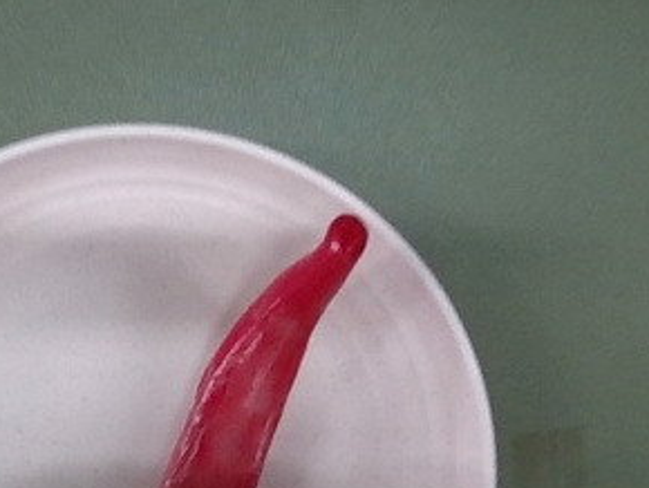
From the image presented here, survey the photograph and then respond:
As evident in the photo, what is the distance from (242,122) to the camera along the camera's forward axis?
0.26 metres

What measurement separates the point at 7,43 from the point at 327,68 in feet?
0.31

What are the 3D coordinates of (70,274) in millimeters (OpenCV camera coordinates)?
(-73, 9, 245)

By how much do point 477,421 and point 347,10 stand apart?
0.12m

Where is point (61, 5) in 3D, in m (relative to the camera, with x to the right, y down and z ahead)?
(-0.076, -0.069, 0.247)

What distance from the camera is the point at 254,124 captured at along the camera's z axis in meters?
0.26

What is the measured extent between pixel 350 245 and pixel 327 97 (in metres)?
0.07

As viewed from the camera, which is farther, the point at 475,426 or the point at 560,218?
the point at 560,218

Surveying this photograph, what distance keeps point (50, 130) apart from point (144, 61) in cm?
3.4

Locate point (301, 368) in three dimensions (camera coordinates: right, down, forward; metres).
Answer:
(-0.007, 0.037, 0.256)

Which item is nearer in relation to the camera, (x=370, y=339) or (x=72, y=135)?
(x=72, y=135)

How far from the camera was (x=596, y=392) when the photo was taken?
0.28 m

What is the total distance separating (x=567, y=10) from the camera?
0.879ft

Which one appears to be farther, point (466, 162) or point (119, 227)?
point (466, 162)

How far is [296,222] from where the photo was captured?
0.24 m

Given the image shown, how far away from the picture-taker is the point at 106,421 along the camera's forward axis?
0.25 meters

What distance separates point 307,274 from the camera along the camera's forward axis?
0.22 m

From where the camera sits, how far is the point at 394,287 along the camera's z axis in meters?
0.24

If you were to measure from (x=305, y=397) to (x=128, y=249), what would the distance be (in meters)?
0.07

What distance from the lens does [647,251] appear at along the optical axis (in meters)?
0.28

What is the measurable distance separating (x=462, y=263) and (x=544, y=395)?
4.9 cm
